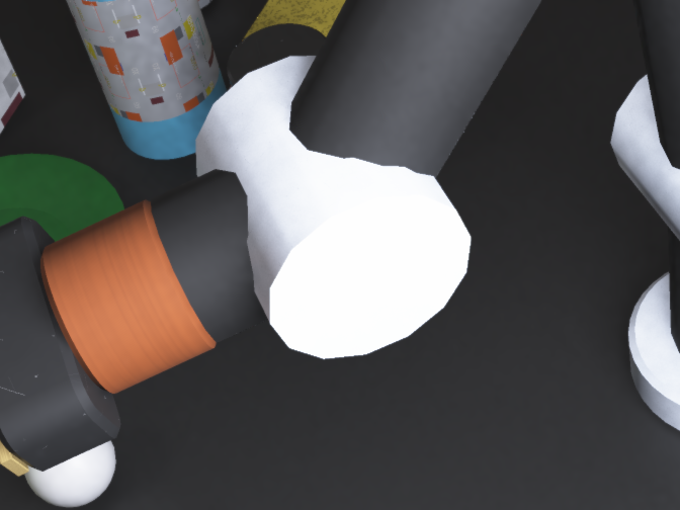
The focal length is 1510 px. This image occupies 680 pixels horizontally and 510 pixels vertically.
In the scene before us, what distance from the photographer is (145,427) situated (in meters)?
0.977

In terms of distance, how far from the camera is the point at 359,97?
2.013 feet

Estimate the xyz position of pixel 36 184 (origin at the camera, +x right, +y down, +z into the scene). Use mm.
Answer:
(-228, -53, 1130)

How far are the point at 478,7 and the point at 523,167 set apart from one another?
1.582ft

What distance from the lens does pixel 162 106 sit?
1.098m

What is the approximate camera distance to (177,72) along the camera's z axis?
108.2cm

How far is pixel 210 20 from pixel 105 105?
0.118 metres

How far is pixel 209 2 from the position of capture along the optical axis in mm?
1245

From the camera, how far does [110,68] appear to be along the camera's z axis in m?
1.075

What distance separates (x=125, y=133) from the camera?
1.136 meters

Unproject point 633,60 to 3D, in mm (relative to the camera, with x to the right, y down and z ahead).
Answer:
(217, -144, 1117)

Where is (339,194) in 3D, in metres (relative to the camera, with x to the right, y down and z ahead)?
(0.000, -0.024, 0.609)

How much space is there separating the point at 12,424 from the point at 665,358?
423mm

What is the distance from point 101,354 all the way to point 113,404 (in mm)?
40

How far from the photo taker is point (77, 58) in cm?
123.7

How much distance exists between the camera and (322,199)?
1.998ft
